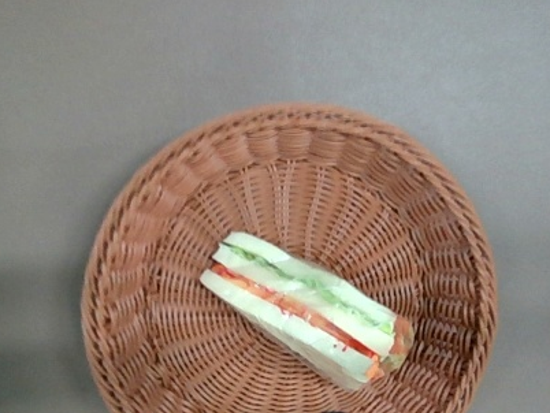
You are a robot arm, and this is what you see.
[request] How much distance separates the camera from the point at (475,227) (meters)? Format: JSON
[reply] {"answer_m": 0.38}
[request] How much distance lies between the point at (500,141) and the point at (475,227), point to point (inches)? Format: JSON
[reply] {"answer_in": 4}
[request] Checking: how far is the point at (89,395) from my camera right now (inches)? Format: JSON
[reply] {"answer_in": 16}
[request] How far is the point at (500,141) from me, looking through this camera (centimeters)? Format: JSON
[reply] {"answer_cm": 44}
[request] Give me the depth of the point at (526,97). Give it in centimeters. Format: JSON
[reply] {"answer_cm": 43}
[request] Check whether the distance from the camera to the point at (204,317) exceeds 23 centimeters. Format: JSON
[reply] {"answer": true}
